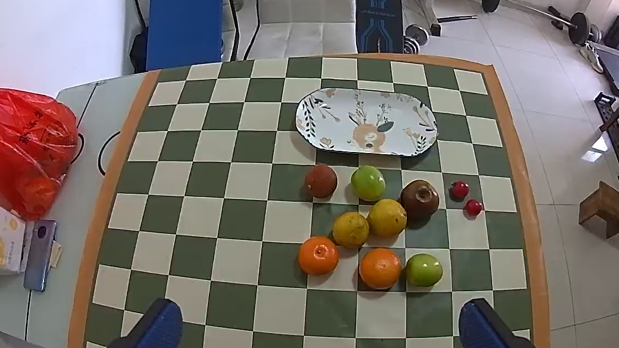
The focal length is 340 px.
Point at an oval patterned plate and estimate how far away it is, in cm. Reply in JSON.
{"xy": [339, 120], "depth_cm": 65.1}
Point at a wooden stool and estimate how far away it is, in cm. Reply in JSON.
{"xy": [608, 204], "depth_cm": 118.2}
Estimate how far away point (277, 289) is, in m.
0.52
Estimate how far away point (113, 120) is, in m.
0.68
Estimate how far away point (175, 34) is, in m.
1.05
